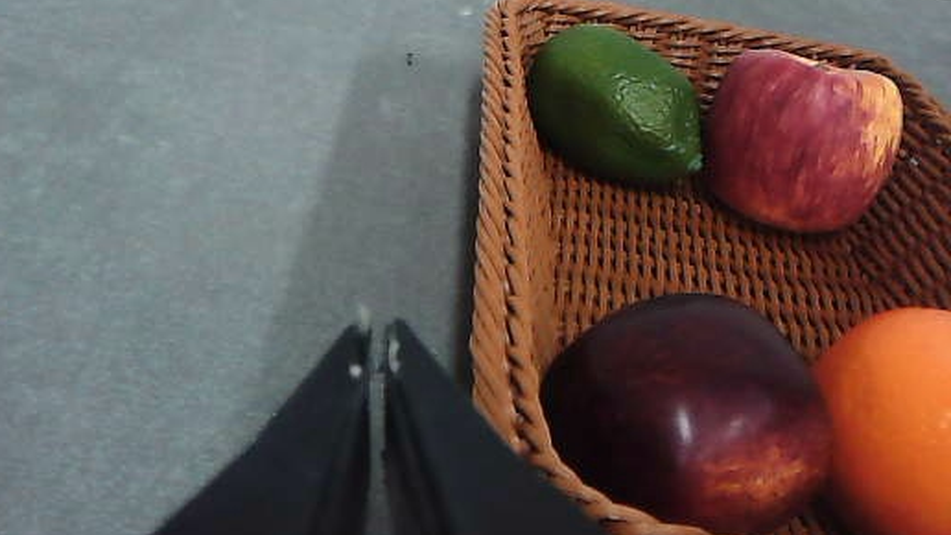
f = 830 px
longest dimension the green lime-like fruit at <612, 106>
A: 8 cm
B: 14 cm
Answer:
A: 8 cm
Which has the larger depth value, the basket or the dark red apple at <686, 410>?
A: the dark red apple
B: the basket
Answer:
B: the basket
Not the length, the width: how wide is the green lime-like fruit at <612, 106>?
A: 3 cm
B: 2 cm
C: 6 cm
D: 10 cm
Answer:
C: 6 cm
